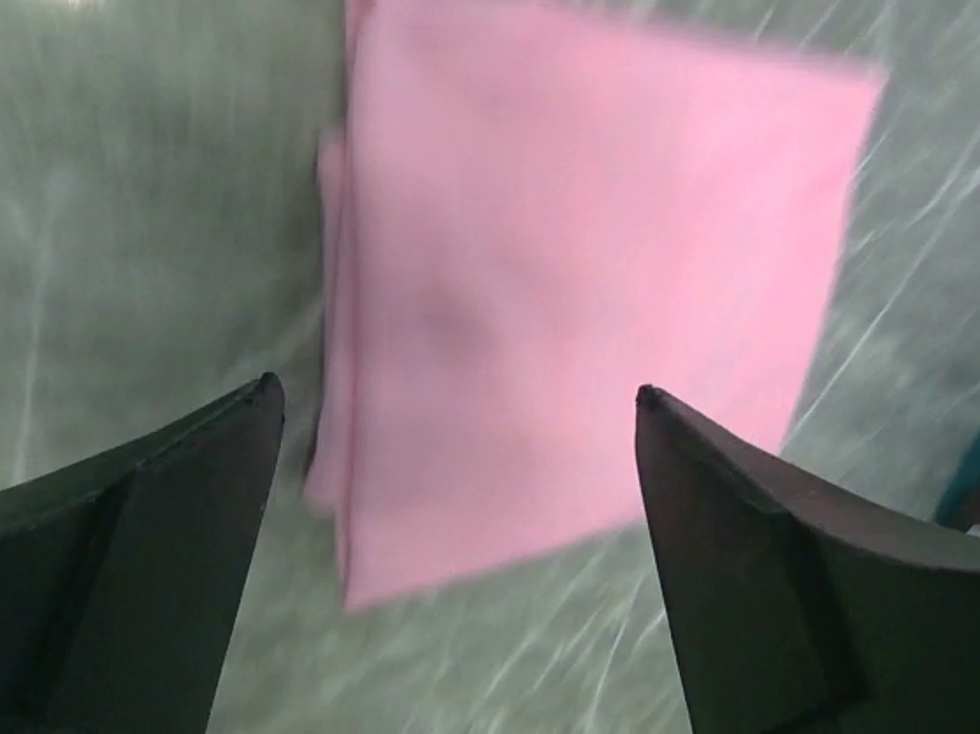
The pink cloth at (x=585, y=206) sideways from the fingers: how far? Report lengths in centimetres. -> 4 cm to the right
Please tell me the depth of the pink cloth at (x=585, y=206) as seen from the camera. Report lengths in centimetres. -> 25 cm
